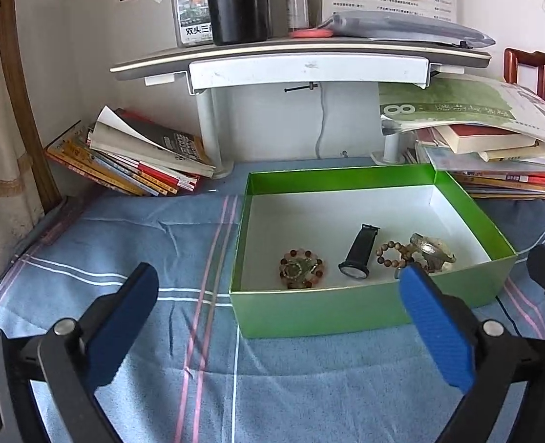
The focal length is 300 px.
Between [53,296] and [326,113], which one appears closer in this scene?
[53,296]

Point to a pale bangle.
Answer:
[432, 251]

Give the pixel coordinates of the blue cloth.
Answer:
(199, 382)

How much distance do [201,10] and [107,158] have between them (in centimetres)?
29.2

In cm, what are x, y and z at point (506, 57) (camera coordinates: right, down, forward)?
(54.4, -35.2, 45.5)

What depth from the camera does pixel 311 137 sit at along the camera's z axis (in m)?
0.602

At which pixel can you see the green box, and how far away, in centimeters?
[355,309], 24.7 centimeters

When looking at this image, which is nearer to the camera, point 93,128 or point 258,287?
point 258,287

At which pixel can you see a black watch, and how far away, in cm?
(358, 251), 31.0 cm

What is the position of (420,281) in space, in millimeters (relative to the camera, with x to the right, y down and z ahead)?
(53, 23, 98)

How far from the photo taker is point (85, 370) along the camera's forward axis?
6.2 centimetres

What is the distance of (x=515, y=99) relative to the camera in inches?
13.01

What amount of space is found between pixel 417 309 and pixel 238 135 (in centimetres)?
55.7

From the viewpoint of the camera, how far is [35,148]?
395 millimetres

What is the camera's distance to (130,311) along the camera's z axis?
0.089m

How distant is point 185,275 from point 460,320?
32.1 cm

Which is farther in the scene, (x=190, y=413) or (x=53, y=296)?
(x=53, y=296)

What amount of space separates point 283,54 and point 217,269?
252 mm

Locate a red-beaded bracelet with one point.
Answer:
(303,268)

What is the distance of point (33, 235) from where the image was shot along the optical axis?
0.397 meters

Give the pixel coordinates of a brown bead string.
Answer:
[395, 253]

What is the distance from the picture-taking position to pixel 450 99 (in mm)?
342

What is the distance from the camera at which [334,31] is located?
30.7 centimetres
